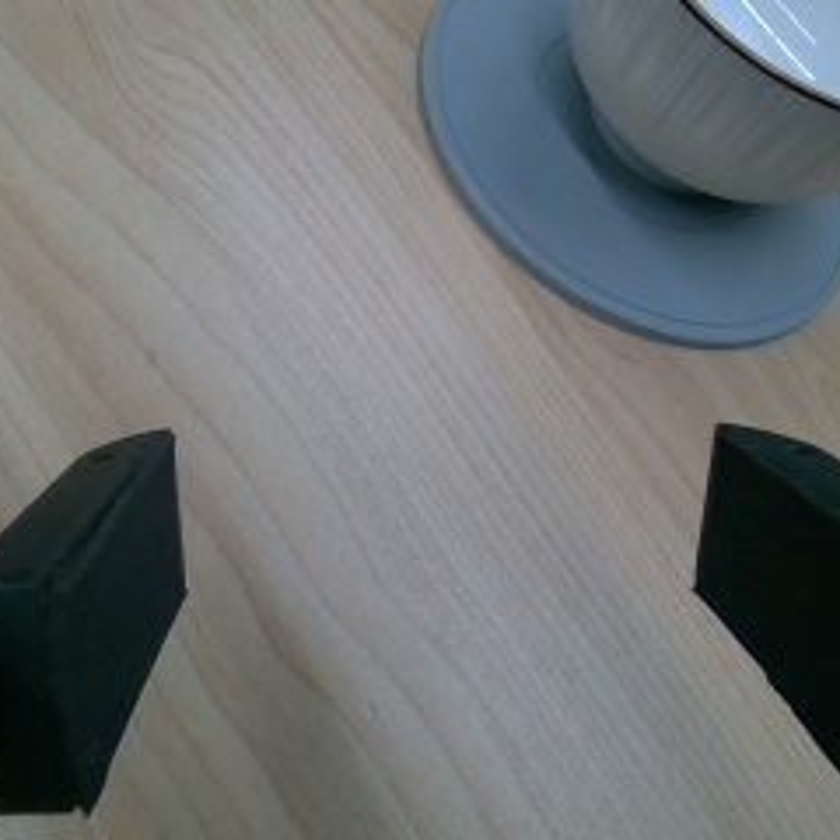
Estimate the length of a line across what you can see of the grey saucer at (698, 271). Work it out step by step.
Physical size ≈ 14.7 cm
Opposite edges: (421, 52), (808, 317)
Size in the image = √((808 - 421)² + (317 - 52)²) = 469 px
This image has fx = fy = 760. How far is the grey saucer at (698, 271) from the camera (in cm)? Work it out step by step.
Depth = focal length × physical size / size in the image = 760 × 14.7 / 469 = 23.8 cm
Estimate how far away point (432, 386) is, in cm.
19.6
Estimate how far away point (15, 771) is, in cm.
6.7
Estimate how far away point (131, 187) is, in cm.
19.2
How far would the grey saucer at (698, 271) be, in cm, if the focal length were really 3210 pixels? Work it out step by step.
Depth = focal length × physical size / size in the image = 3210 × 14.7 / 469 = 100.6 cm
